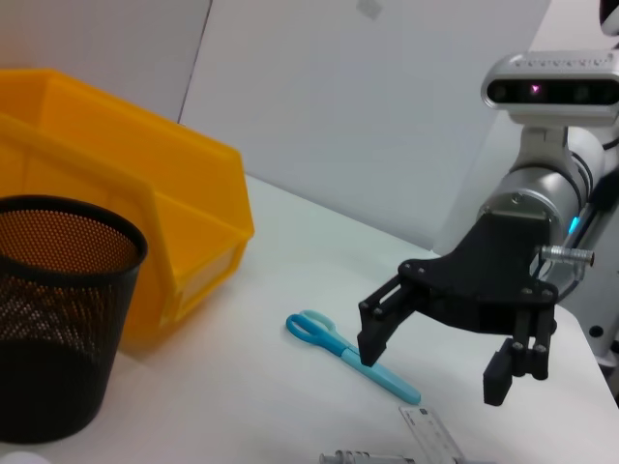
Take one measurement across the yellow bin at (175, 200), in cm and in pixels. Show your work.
Real span ≈ 23.4 cm
Edge pixels: (30, 70), (215, 285)
Span in the image = √((215 − 30)² + (285 − 70)²) = 284 px
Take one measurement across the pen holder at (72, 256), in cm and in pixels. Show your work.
Real span ≈ 12.6 cm
Edge pixels: (73, 200), (73, 432)
Span in the image = 432 − 200 = 232 px
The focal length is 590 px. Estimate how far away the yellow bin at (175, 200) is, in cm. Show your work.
Distance from the camera = focal length × real span / span in the image = 590 × 23.4 / 284 = 48.6 cm
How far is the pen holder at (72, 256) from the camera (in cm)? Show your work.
Distance from the camera = focal length × real span / span in the image = 590 × 12.6 / 232 = 32.0 cm
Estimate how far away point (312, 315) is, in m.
0.52
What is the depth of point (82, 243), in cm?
33.9
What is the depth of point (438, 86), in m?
0.76
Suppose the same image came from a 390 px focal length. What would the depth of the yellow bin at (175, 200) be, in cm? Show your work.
Distance from the camera = focal length × real span / span in the image = 390 × 23.4 / 284 = 32.1 cm
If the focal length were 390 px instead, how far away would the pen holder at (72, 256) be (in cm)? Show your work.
Distance from the camera = focal length × real span / span in the image = 390 × 12.6 / 232 = 21.2 cm
